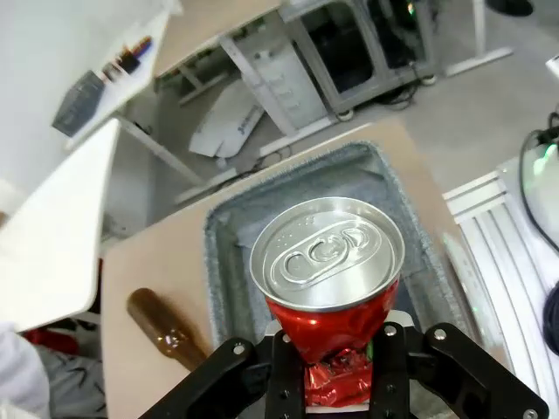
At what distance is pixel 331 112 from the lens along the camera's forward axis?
5.356 ft

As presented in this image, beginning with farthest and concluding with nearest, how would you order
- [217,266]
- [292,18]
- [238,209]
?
[292,18]
[238,209]
[217,266]

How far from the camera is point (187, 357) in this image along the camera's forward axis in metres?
0.362

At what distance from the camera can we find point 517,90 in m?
1.172

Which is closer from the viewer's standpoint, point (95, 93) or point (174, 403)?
point (174, 403)

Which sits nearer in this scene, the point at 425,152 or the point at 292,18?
the point at 292,18

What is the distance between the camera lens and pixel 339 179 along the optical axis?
37.1cm

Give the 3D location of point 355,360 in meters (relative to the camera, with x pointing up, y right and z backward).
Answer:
(-0.049, 0.025, -0.096)

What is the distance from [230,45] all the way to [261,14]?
8.54 inches

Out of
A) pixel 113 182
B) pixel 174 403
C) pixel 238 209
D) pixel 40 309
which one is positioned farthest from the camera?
pixel 113 182

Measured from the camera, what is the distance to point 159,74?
3.568ft

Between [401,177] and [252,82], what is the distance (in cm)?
117.2

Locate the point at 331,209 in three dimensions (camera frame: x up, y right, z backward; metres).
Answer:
(0.001, 0.018, -0.111)

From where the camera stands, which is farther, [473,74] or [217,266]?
[473,74]

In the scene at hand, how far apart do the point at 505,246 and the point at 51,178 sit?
137.3 centimetres

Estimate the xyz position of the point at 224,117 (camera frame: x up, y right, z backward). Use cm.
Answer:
(62.1, -35.0, -195.2)

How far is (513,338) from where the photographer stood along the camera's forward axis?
0.341 metres

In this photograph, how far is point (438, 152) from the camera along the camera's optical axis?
1.270 m

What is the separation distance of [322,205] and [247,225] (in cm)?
30.5

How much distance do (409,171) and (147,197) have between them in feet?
6.461

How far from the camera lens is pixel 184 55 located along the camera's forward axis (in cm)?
105.6

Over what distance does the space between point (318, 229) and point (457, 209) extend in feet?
1.470

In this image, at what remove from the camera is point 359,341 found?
0.304 feet
